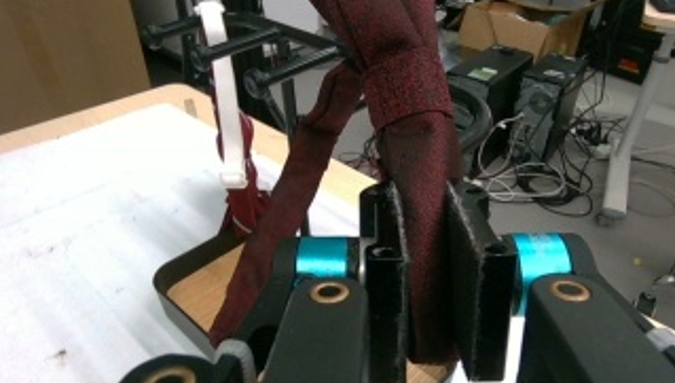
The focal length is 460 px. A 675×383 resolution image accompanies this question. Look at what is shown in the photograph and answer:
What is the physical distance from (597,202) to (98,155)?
1.52m

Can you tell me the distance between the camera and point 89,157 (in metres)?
0.51

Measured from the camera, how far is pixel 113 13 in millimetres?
1823

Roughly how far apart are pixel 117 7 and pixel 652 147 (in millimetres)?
2200

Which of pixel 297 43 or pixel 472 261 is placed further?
pixel 297 43

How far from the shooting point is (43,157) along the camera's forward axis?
1.681 feet

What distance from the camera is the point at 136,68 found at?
1.97 meters

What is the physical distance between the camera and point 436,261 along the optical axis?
8.4 centimetres

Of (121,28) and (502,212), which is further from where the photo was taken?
(121,28)

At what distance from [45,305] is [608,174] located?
5.442 feet

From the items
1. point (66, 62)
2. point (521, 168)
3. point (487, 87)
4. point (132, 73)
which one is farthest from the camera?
point (132, 73)

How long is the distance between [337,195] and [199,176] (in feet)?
0.47

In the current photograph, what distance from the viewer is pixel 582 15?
87.94 inches

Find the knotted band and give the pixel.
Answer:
(405, 85)

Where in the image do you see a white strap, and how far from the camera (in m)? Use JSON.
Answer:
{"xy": [225, 98], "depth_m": 0.268}

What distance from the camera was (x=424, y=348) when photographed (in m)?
0.09

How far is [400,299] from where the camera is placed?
0.07 m

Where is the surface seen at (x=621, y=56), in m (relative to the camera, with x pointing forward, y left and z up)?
(2.311, -1.488, 0.712)

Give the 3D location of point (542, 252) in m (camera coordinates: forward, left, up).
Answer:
(0.074, -0.034, -0.010)
